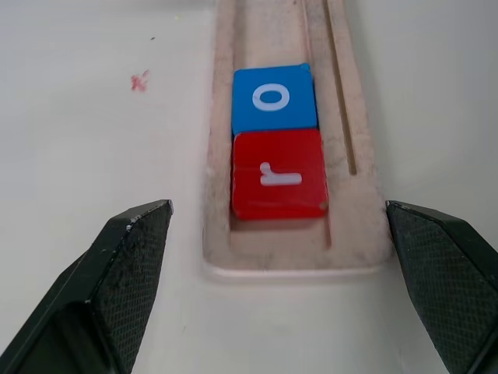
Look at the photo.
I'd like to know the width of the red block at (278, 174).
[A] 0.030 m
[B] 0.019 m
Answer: A
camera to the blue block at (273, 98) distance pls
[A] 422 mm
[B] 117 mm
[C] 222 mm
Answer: B
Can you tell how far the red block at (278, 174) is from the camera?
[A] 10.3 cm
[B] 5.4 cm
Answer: A
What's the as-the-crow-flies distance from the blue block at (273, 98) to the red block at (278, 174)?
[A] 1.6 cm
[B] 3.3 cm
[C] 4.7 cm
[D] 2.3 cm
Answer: B
